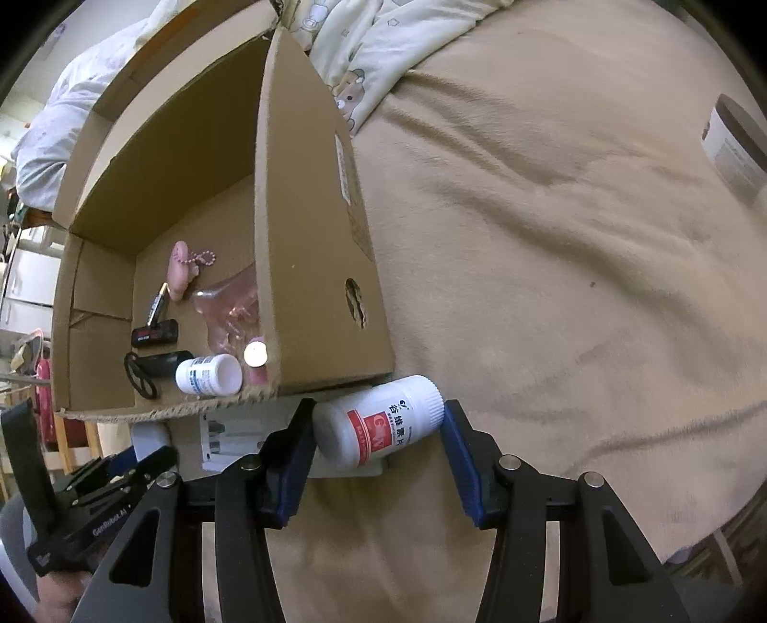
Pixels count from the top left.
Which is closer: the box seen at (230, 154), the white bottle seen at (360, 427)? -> white bottle
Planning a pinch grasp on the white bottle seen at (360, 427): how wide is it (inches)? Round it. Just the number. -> 1
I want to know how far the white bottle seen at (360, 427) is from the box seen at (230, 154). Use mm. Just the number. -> 209
